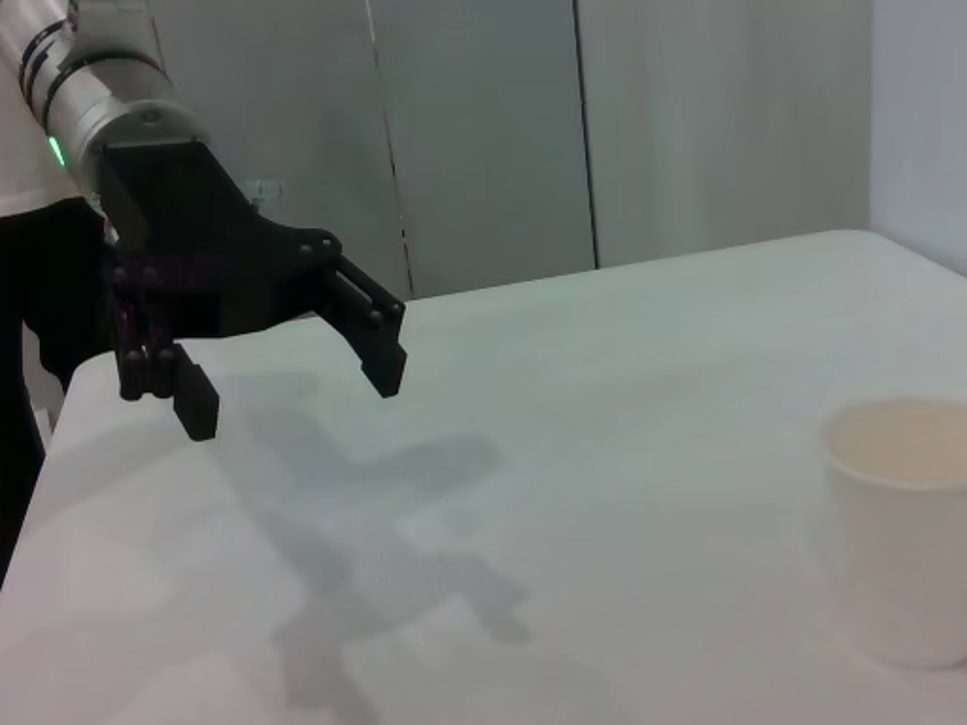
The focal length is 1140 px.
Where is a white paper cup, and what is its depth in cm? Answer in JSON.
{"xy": [933, 599], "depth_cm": 45.5}
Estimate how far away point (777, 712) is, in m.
0.46
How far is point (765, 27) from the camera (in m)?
1.33
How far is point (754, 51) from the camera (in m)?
1.36
